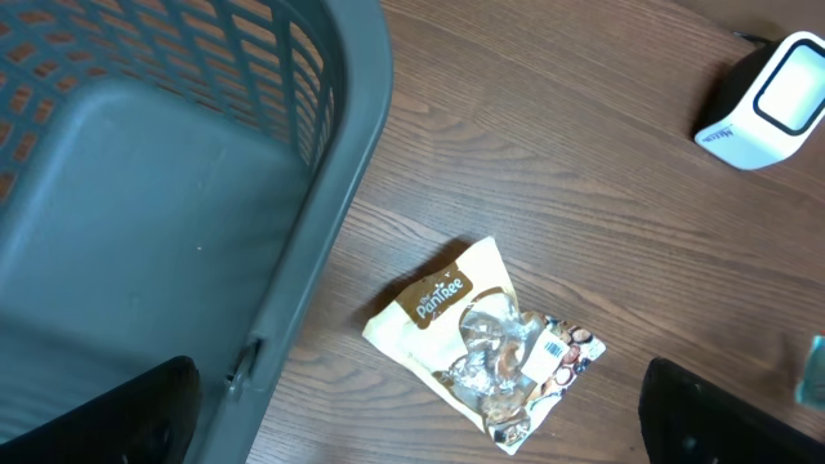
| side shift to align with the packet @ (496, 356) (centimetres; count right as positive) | +8.2 |
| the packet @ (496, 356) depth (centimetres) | 41.6 |
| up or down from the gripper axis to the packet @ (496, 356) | down |
